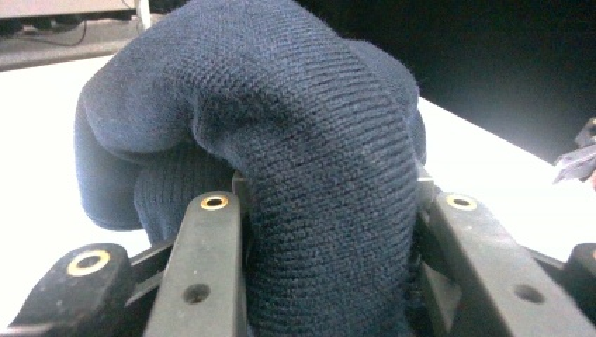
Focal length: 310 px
nearer to lens (the ribbed knitted garment located at (x=309, y=160) / point (x=557, y=247)) - the ribbed knitted garment located at (x=309, y=160)
range to point (x=374, y=96) - 7.5 centimeters
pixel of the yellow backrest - not found
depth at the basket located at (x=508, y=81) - not in this picture
